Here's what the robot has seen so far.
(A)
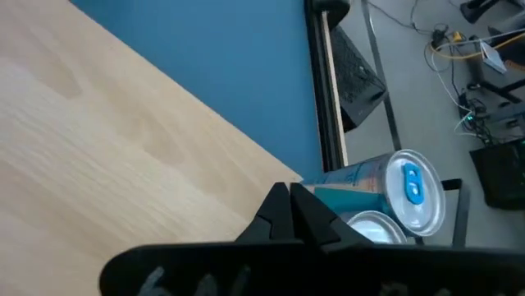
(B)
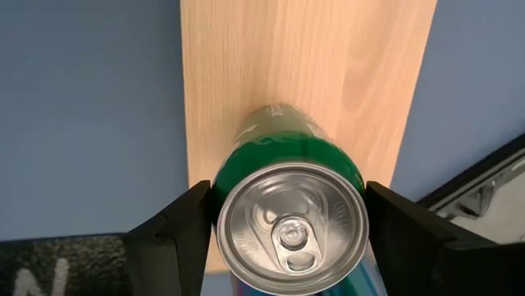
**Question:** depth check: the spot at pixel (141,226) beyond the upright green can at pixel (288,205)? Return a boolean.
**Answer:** false

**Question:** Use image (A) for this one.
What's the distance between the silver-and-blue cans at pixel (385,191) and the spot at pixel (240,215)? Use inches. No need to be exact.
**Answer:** 6

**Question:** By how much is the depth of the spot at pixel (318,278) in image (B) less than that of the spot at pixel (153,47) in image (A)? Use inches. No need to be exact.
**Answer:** 8

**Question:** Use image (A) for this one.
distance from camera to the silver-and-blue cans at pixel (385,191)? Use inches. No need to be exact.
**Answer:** 6

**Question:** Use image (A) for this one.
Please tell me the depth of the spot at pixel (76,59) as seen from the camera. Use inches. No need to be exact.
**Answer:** 9

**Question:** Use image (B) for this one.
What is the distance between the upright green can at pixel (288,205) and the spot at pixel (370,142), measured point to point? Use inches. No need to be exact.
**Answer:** 7

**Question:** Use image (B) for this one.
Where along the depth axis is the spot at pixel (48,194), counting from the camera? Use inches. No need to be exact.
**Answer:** 9

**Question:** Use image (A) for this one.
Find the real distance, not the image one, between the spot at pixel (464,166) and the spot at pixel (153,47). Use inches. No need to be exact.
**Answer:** 93

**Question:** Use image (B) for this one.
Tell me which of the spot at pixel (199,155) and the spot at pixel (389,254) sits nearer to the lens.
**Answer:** spot at pixel (389,254)

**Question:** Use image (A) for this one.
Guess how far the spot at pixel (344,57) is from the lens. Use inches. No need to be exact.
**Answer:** 34

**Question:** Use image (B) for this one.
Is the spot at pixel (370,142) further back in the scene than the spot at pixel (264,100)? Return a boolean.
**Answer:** true

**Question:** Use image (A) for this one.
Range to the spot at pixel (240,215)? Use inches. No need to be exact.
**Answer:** 10

